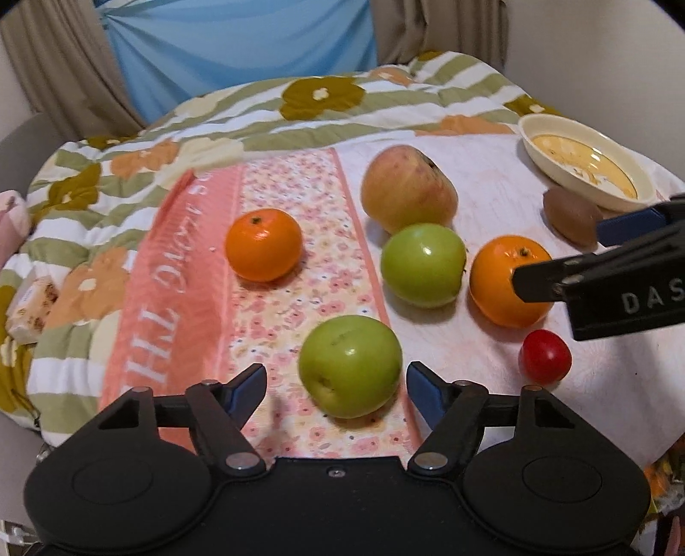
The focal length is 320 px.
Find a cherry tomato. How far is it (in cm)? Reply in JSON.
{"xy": [546, 358], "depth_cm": 15.5}
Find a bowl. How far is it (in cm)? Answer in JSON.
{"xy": [595, 168], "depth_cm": 28.8}
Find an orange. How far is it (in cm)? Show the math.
Pixel: (265, 240)
Edges: (227, 257), (301, 232)
Size in pixels = √((301 - 227)² + (257 - 232)²) = 78 px
Real size ≈ 5.7 cm
Depth = focal length × real size / size in pixels = 320 × 5.7 / 78 = 23.4 cm
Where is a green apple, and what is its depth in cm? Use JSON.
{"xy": [350, 358], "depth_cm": 14.5}
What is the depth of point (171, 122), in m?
0.975
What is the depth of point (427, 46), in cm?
94.6
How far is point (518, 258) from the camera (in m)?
0.166
